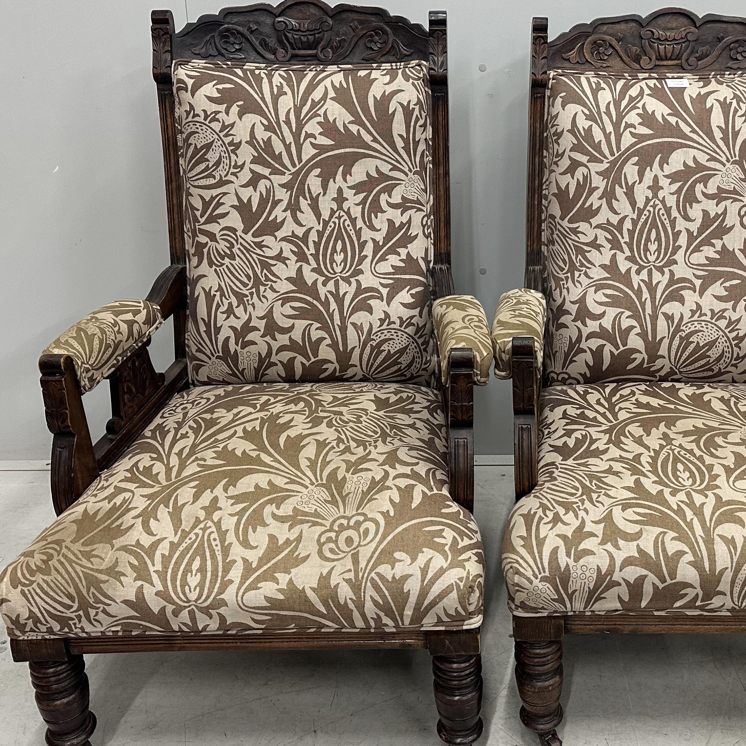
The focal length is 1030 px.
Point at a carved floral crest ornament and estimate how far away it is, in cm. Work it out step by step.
Location: (304, 36)
Edge pixels: (188, 34), (443, 52)
Apparent size = √((443 − 188)² + (52 − 34)²) = 256 px
True size ≈ 41.5 cm
Depth = focal length × true size / apparent size = 1030 × 41.5 / 256 = 167.0 cm
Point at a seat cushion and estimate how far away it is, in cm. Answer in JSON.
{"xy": [720, 511], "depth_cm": 127.9}
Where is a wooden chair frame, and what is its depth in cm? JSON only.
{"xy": [156, 389], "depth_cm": 158.5}
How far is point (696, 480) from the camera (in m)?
1.333
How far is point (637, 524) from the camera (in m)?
1.267
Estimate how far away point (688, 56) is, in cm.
168.7
